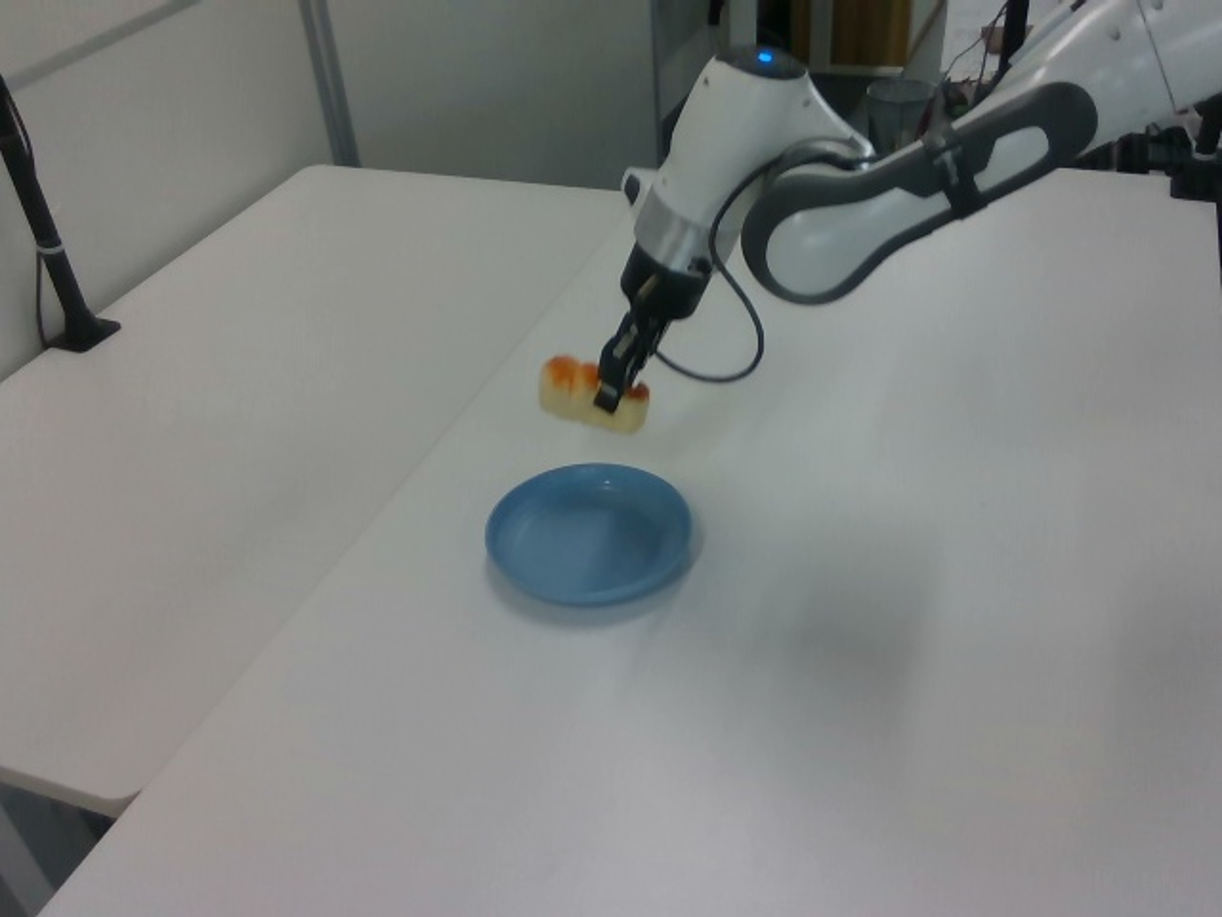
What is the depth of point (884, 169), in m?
0.836
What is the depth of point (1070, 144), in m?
0.810
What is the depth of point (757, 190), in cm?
95.5
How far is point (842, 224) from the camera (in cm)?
84.7
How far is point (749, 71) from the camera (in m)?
0.889
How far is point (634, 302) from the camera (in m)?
1.028
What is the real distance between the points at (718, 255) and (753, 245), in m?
0.106
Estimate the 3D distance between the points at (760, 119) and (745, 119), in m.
0.012
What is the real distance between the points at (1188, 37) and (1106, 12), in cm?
5.6
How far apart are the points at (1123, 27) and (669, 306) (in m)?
0.408
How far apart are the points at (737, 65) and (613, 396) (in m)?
0.337
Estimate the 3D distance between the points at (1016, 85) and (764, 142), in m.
0.192
